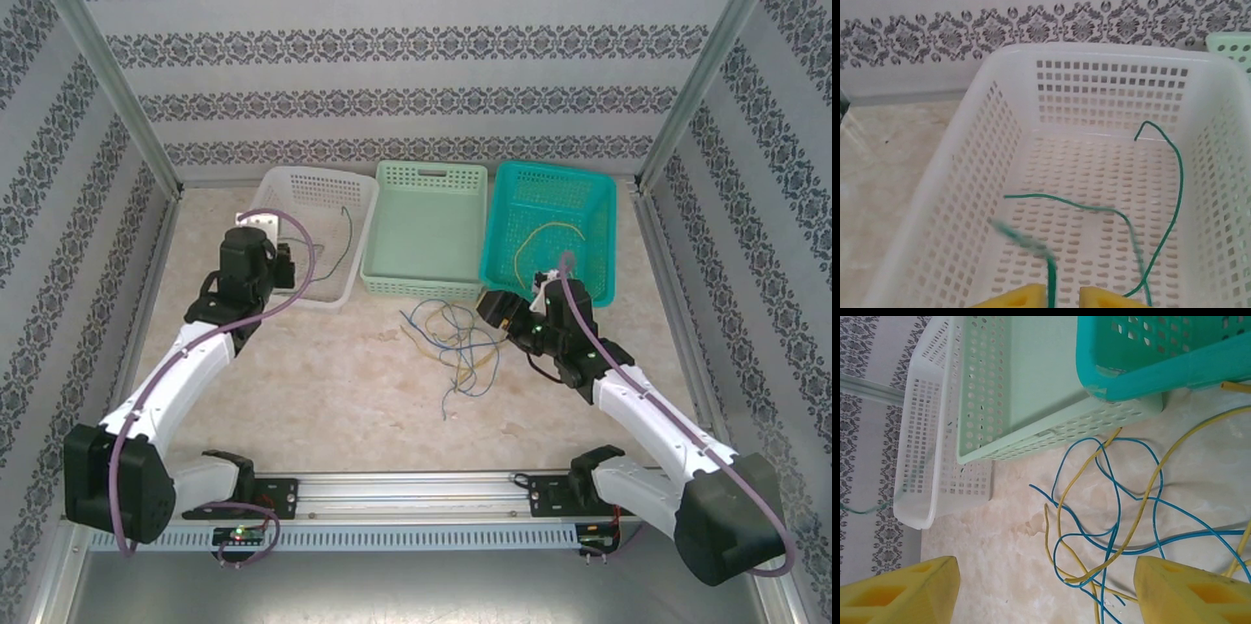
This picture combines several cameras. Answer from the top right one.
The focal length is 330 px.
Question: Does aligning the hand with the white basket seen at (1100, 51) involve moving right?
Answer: Yes

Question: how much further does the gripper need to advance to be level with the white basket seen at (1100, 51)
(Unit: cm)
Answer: Roughly 30.8cm ahead of the tips.

